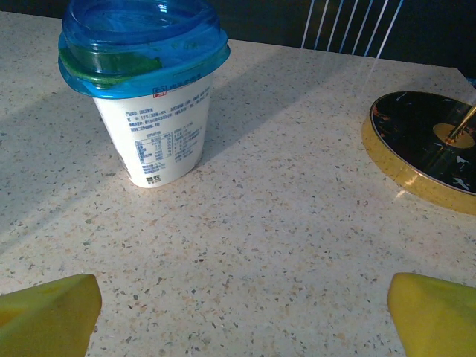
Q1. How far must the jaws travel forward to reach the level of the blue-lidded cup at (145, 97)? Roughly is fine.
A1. 9 cm

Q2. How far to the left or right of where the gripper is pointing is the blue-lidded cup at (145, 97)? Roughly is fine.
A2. left: 5 cm

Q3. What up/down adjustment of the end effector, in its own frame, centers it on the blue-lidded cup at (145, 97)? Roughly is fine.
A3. up: 4 cm

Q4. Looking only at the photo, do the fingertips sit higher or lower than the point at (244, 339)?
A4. higher

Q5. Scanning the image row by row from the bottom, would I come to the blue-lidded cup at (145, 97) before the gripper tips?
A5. no

